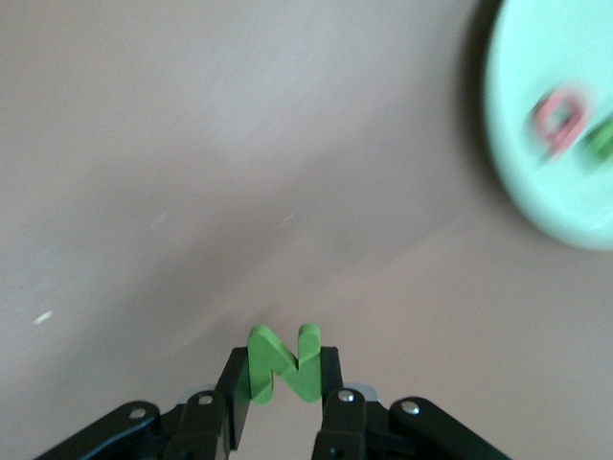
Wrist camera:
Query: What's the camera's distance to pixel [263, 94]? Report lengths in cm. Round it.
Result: 19
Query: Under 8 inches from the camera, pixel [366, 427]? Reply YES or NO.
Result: YES
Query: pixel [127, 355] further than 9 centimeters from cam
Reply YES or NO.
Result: YES
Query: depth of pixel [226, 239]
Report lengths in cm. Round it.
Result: 21
